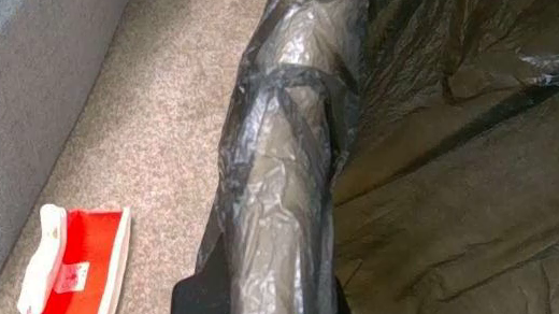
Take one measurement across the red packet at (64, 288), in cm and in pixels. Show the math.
Real span ~ 9.9 cm
Endpoints: (24, 280), (118, 300)
Span in pixels = sqrt((118 - 24)**2 + (300 - 280)**2) = 96 px
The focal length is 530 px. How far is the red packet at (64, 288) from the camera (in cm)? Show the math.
Distance = focal length * real span / span in pixels = 530 * 9.9 / 96 = 54.7 cm
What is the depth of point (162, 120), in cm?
68.9
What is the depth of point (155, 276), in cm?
56.1
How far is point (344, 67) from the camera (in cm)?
12.4
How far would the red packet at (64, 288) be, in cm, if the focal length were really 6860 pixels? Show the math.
Distance = focal length * real span / span in pixels = 6860 * 9.9 / 96 = 707.4 cm
